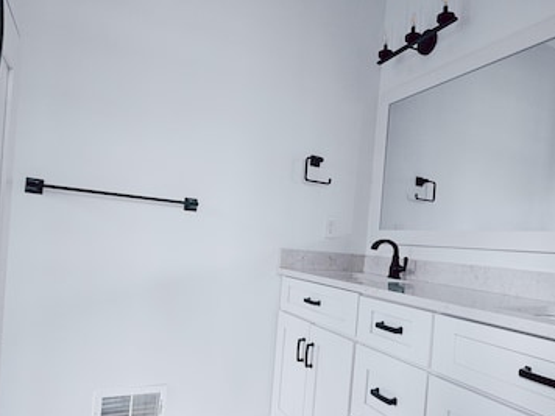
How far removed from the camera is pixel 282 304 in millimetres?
2129

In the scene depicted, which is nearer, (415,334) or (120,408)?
(415,334)

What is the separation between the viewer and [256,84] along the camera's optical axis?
2.22m

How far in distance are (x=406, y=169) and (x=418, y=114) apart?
284 mm

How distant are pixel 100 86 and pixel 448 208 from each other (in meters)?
1.63

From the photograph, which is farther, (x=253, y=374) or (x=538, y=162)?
(x=253, y=374)

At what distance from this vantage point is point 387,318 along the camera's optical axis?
4.43 feet

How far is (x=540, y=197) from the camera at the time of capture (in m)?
1.50

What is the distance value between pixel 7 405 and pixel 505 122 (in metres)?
2.32

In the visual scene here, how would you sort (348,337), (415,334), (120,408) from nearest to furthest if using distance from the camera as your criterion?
(415,334), (348,337), (120,408)

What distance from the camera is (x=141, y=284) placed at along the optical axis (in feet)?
6.35

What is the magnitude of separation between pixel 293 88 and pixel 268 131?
11.1 inches

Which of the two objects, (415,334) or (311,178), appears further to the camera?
(311,178)

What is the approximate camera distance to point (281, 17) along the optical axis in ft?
7.54

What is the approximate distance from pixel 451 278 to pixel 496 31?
1.08m

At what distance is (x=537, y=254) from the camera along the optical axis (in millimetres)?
1468

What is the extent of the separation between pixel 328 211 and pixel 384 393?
118 cm

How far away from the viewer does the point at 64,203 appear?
184 centimetres

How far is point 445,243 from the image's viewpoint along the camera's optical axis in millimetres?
1876

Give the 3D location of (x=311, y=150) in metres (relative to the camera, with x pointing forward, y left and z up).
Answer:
(2.32, -0.19, 0.30)

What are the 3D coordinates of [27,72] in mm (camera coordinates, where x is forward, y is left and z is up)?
(1830, 977, 522)

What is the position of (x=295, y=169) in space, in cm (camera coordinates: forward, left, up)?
(226, -11, 20)

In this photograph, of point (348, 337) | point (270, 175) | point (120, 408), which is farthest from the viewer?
point (270, 175)
